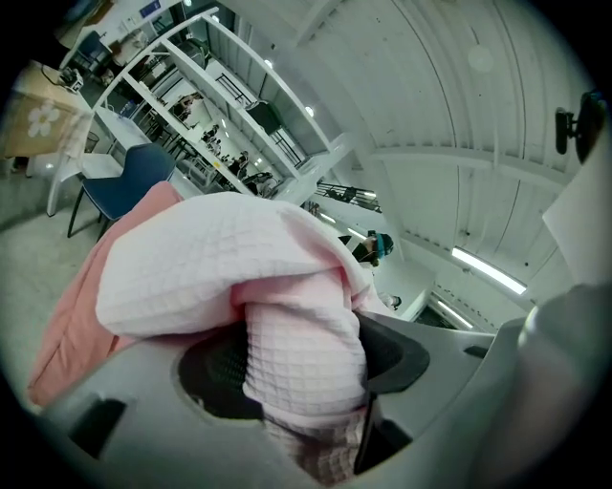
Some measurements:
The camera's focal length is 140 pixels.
What's the z-distance of the surface at (402,194) from the camera? No need to be exact. Reply in plain English.
In camera coordinates, the surface at (402,194) has a depth of 216 centimetres.
cloth visible? Return a boolean.
True
